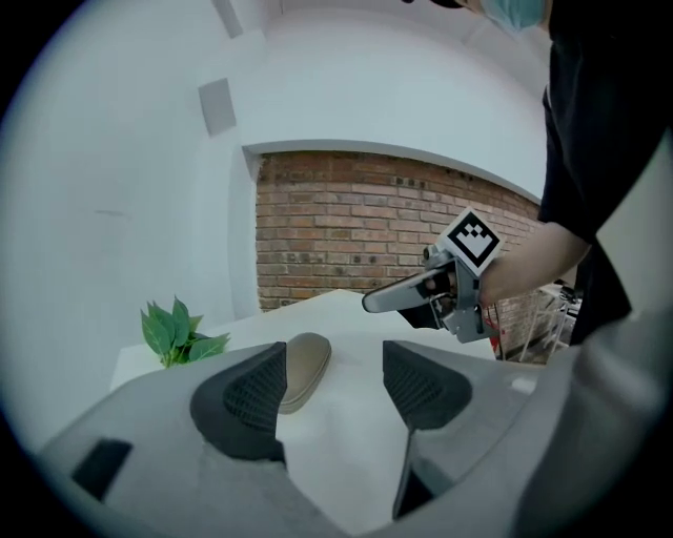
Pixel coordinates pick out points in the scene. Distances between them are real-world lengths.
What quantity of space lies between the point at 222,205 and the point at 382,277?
2.558 feet

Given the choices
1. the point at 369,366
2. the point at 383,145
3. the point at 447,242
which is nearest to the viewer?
the point at 447,242

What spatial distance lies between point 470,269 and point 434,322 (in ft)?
0.355

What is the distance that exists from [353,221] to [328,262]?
0.761ft

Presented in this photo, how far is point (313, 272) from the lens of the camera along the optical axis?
0.762 m

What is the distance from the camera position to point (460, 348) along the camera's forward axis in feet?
0.945

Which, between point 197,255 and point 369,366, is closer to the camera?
point 369,366

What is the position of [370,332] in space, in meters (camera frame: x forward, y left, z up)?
(0.385, -0.087, -0.168)

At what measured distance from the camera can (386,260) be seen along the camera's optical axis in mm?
769

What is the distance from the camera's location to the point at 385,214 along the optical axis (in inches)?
29.29

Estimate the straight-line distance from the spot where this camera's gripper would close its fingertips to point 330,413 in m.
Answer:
0.156

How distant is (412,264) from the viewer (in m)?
0.778

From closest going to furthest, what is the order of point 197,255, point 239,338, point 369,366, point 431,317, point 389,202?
point 431,317, point 369,366, point 239,338, point 197,255, point 389,202

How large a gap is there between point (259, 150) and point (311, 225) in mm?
441

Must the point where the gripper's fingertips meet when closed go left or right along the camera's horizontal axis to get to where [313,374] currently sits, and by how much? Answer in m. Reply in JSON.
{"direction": "left", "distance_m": 0.040}

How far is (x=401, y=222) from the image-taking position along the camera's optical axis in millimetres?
751

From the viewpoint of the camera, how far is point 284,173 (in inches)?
27.49

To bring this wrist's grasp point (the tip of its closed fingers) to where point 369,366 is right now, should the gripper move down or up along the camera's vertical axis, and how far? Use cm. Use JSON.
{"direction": "down", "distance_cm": 13.2}

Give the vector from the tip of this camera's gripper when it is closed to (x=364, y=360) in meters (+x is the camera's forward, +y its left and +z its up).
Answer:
(0.171, -0.046, -0.129)

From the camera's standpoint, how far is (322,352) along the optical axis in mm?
243

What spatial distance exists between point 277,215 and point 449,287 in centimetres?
75.2

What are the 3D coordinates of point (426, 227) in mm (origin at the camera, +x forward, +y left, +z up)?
(759, -471, 210)

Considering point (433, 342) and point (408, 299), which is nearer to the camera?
point (408, 299)

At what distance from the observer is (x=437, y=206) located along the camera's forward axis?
74.8 cm

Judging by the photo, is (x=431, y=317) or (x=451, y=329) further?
(x=431, y=317)

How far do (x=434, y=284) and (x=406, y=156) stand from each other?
30.53 inches

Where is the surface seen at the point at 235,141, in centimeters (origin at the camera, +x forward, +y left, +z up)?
(48.7, 42.1, 52.3)
